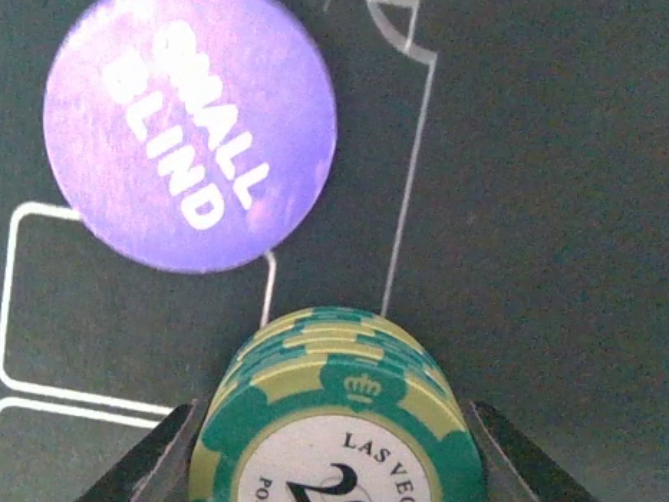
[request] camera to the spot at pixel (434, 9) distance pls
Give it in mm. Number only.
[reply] 90
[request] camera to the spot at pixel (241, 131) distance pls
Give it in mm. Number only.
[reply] 88
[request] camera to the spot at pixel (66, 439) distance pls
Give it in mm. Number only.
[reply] 101
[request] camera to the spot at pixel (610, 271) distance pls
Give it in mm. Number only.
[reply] 99
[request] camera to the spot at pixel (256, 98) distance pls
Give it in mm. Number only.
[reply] 87
